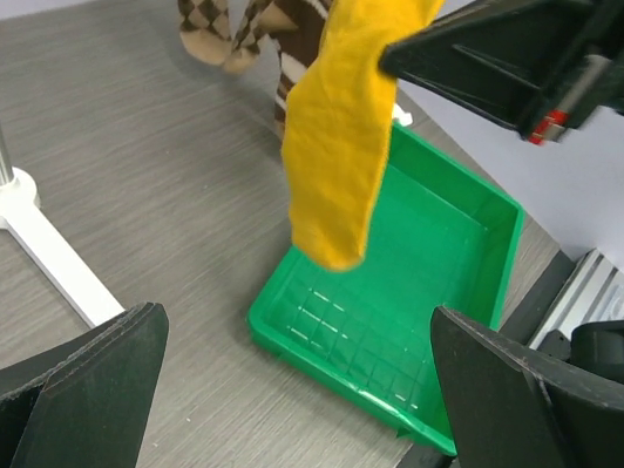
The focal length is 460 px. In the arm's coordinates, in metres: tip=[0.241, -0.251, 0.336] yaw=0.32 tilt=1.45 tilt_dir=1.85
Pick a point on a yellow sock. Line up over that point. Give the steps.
Yellow sock: at (339, 106)
Where the gripper would land: (188, 462)
Error right in the image ~ 0.035 m
Error up in the image ~ 0.151 m
Image right, in the arm's axes = (cos(yaw), sin(yaw)) = (cos(0.32), sin(0.32)) = (0.949, 0.315)
Image up, in the arm's axes = (-sin(yaw), cos(yaw)) = (-0.315, 0.949)
Move = error right * image right + error up * image up = 0.035 * (0.949, 0.315) + 0.151 * (-0.315, 0.949) = (-0.014, 0.154) m
Goal = tip + move = (0.241, -0.251) + (-0.014, 0.154) = (0.227, -0.097) m
Distance to move = sqrt((-0.014)**2 + 0.154**2) = 0.155 m
Already lined up (within 0.02 m)? 0.155 >= 0.02, so no
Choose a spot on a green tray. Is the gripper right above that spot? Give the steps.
Green tray: at (352, 329)
Where the gripper would land: (188, 462)
Error right in the image ~ 0.164 m
Error up in the image ~ 0.146 m
Image right, in the arm's axes = (cos(yaw), sin(yaw)) = (cos(0.32), sin(0.32)) = (0.949, 0.315)
Image up, in the arm's axes = (-sin(yaw), cos(yaw)) = (-0.315, 0.949)
Move = error right * image right + error up * image up = 0.164 * (0.949, 0.315) + 0.146 * (-0.315, 0.949) = (0.110, 0.190) m
Goal = tip + move = (0.241, -0.251) + (0.110, 0.190) = (0.351, -0.061) m
Distance to move = sqrt(0.110**2 + 0.190**2) = 0.220 m
Lined up (within 0.02 m)? 0.220 >= 0.02, so no
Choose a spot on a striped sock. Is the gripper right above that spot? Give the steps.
Striped sock: at (292, 20)
Where the gripper would land: (188, 462)
Error right in the image ~ 0.036 m
Error up in the image ~ 0.408 m
Image right, in the arm's axes = (cos(yaw), sin(yaw)) = (cos(0.32), sin(0.32)) = (0.949, 0.315)
Image up, in the arm's axes = (-sin(yaw), cos(yaw)) = (-0.315, 0.949)
Move = error right * image right + error up * image up = 0.036 * (0.949, 0.315) + 0.408 * (-0.315, 0.949) = (-0.094, 0.399) m
Goal = tip + move = (0.241, -0.251) + (-0.094, 0.399) = (0.147, 0.148) m
Distance to move = sqrt((-0.094)**2 + 0.399**2) = 0.410 m
Lined up (within 0.02 m)? 0.410 >= 0.02, so no
